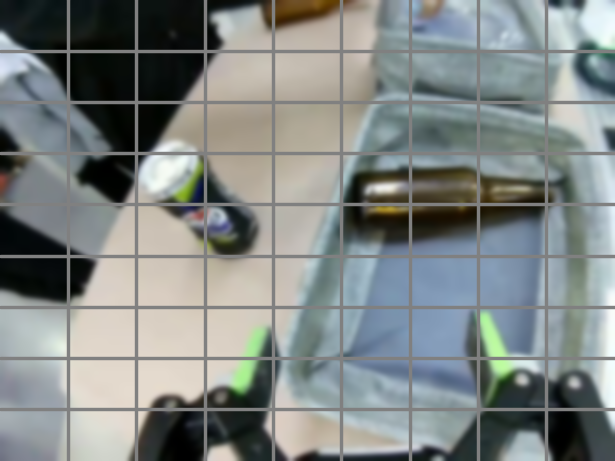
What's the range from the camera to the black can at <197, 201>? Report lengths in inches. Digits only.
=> 11.1
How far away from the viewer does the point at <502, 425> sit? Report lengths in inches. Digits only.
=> 2.7
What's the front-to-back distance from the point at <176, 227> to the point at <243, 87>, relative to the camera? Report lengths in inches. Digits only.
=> 3.4
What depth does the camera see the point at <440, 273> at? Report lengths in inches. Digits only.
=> 11.8
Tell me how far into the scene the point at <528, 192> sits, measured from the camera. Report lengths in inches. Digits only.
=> 10.9
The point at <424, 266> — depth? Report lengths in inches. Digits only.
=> 12.0
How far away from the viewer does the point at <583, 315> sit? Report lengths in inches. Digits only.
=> 7.8
